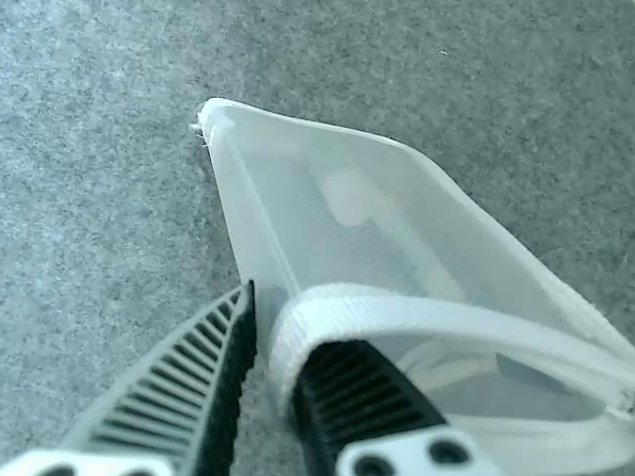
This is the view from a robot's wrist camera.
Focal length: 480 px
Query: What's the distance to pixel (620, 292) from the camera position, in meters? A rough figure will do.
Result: 0.28 meters
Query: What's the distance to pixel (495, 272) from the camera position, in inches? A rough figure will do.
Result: 10 inches
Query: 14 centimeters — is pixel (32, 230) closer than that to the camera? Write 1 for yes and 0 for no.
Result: 0
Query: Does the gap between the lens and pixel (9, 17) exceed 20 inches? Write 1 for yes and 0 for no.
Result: 0
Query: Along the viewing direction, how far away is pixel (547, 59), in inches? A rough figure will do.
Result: 12 inches
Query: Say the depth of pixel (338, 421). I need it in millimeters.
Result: 85 millimeters
